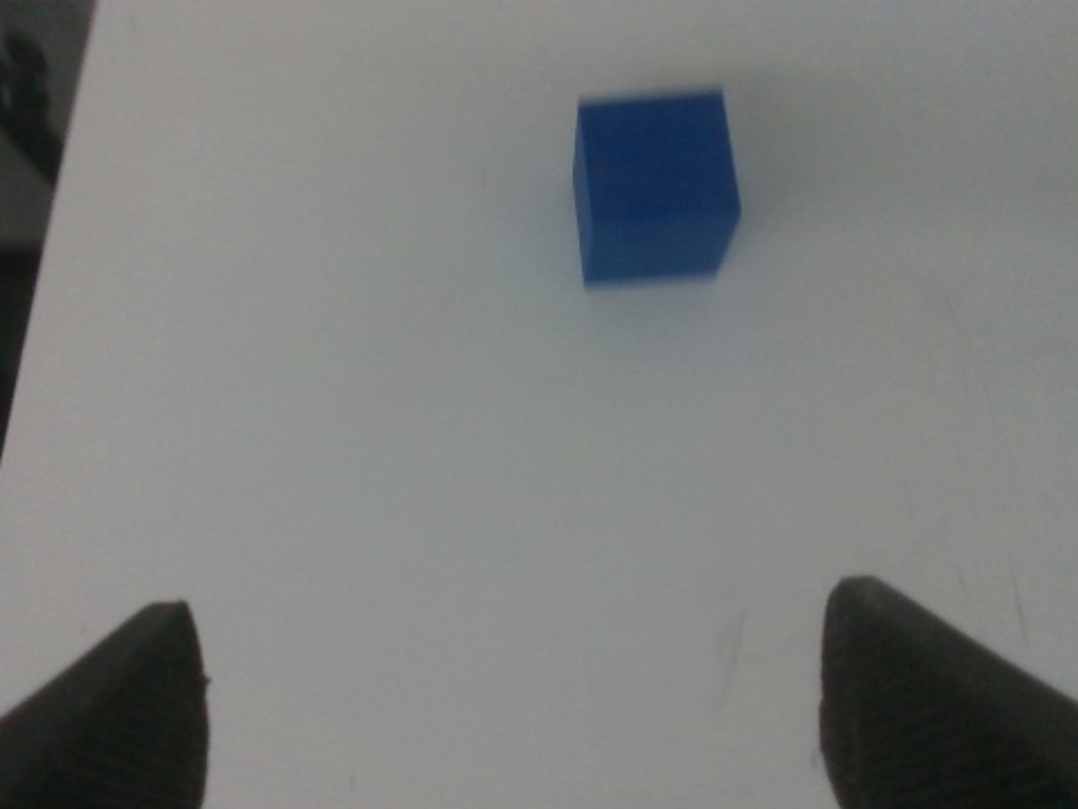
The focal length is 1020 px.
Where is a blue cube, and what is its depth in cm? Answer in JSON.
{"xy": [656, 189], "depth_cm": 33.1}
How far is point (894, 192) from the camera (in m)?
0.386
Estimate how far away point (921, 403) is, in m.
0.357
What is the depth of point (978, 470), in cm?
34.7
